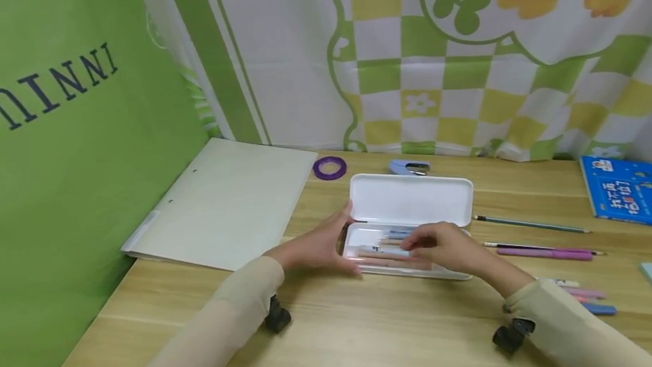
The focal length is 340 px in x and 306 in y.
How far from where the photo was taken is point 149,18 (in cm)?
56.2

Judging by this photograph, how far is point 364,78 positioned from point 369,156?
0.219m

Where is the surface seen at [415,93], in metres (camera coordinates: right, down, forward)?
(0.160, -0.179, 0.584)

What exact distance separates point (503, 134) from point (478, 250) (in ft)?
1.065

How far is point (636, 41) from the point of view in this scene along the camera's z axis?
43.1 centimetres

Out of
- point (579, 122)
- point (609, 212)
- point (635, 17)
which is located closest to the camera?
point (635, 17)

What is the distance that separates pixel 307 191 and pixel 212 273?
0.224 meters

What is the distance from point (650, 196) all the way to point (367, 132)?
0.516 m

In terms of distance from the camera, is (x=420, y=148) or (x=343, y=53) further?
(x=420, y=148)

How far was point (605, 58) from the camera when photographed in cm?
44.4

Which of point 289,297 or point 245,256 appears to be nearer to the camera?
point 289,297

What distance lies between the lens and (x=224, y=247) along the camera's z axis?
62.0cm

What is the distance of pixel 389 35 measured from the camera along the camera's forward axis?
0.505 metres

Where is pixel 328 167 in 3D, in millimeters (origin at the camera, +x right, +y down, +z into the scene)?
(7, -37, 696)

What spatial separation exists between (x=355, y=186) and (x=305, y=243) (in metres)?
0.145

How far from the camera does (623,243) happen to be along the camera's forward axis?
1.630 feet

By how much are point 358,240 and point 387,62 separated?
32.9 centimetres

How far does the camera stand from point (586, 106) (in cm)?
55.8

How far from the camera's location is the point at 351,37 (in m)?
0.515

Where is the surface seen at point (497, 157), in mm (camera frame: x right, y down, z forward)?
(354, -59, 668)

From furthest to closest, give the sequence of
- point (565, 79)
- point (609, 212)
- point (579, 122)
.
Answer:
1. point (579, 122)
2. point (609, 212)
3. point (565, 79)

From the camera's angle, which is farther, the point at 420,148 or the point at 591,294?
the point at 420,148

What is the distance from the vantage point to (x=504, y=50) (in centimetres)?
48.6
